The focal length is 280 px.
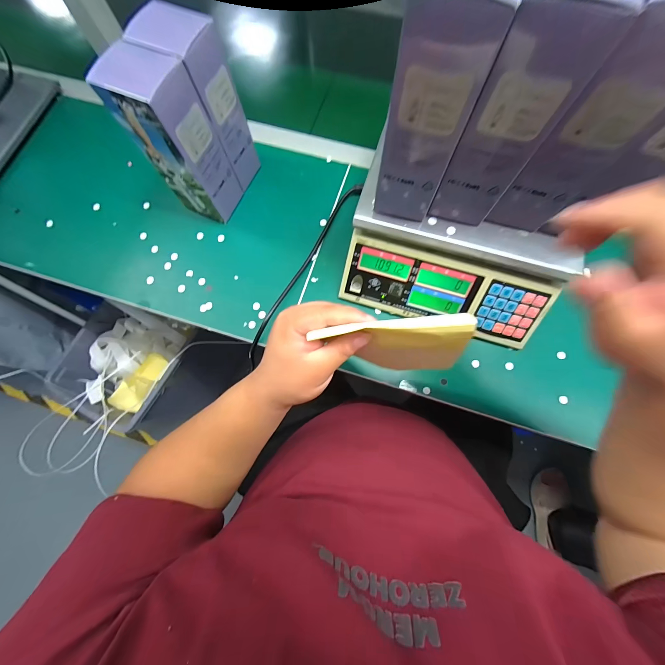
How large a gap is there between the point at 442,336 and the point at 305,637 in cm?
21.6

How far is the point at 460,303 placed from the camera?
389mm

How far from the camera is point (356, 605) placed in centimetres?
18.2

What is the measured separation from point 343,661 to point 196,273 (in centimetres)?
46.0

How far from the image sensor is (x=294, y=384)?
0.854 feet

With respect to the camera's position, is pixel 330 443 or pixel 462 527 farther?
pixel 330 443

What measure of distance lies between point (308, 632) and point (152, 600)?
96mm

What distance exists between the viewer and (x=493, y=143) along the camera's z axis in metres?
0.24

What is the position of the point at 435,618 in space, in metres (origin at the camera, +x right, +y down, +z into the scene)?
(0.069, 0.193, 0.189)

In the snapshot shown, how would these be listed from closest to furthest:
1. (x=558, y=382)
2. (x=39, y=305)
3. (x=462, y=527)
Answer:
1. (x=462, y=527)
2. (x=558, y=382)
3. (x=39, y=305)

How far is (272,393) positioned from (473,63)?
0.30m

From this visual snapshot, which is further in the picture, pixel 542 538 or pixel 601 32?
pixel 542 538

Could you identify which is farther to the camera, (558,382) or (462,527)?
(558,382)

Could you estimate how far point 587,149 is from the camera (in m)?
0.24

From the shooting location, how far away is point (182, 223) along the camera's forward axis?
464 mm

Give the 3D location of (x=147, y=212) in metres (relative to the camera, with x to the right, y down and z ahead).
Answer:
(-0.315, -0.205, 0.478)

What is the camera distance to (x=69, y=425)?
616 millimetres

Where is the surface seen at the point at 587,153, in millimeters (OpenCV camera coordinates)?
(220, -155, 242)

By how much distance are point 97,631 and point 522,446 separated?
1.24m

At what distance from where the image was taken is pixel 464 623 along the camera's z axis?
18.4cm

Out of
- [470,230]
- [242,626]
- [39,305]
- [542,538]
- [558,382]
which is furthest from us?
[542,538]

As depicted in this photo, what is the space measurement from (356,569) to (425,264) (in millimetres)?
333

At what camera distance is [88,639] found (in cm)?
15.0
